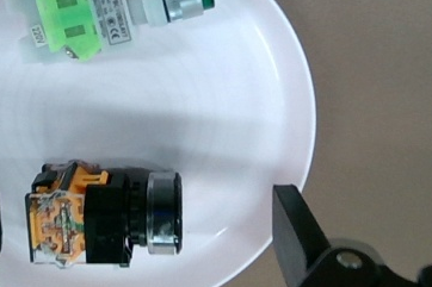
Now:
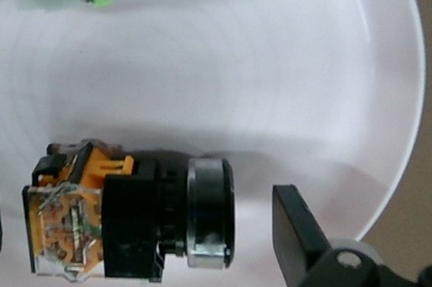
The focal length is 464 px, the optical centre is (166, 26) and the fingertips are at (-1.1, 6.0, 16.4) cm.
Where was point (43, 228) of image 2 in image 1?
[40, 225]
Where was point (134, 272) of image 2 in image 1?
[108, 258]
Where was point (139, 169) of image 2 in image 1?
[111, 180]
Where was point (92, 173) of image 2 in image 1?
[77, 183]
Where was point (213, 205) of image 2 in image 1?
[165, 206]
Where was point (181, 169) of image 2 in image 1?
[143, 180]
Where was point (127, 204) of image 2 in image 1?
[103, 206]
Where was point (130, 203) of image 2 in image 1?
[105, 205]
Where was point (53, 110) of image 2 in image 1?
[46, 136]
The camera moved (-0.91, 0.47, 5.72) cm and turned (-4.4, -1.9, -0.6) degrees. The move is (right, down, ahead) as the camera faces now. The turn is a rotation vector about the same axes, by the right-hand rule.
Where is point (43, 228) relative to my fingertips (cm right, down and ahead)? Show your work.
In image 1: (40, 225)
Lens distortion: small
Corrected for the turn = (40, 225) rotated by (4.4, 1.9, 0.6) degrees = (58, 181)
Parallax in y = 181 - 228 = -47 px
Pixels from centre = 181 - 26 = 155 px
Depth = (focal length * move down - pixels from centre * move ahead) / parallax = (464 * 0.47 - 155 * 5.72) / (-47) = (218.08 - 886.6) / (-47) = -668.52 / (-47) = 14.2 cm
Right of the camera = (x - centre x) * depth / focal length = (43 - 166) * 14.2 / 464 = -3.8 cm
Down from the camera = (y - centre y) * depth / focal length = (228 - 26) * 14.2 / 464 = 6.2 cm
Offset = (right, down, depth) - fingertips = (-3.8, 6.2, 14.2) - (-1.1, 6.0, 16.4) = (-2.7, 0.2, -2.2) cm
If I closed now, would that point be between the fingertips? maybe
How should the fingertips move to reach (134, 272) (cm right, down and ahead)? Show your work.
In image 1: (108, 258)
Lens distortion: small
Corrected for the turn = (108, 258) rotated by (4.4, 1.9, 0.6) degrees = (123, 214)
Parallax in y = 214 - 272 = -58 px
Pixels from centre = 214 - 26 = 188 px
Depth = (focal length * move down - pixels from centre * move ahead) / parallax = (464 * 0.47 - 188 * 5.72) / (-58) = (218.08 - 1075.36) / (-58) = -857.28 / (-58) = 14.8 cm
Right of the camera = (x - centre x) * depth / focal length = (134 - 166) * 14.8 / 464 = -1.0 cm
Down from the camera = (y - centre y) * depth / focal length = (272 - 26) * 14.8 / 464 = 7.8 cm
Offset = (right, down, depth) - fingertips = (-1.0, 7.8, 14.8) - (-1.1, 6.0, 16.4) = (0.1, 1.8, -1.6) cm
If I closed now, would that point be between the fingertips? no
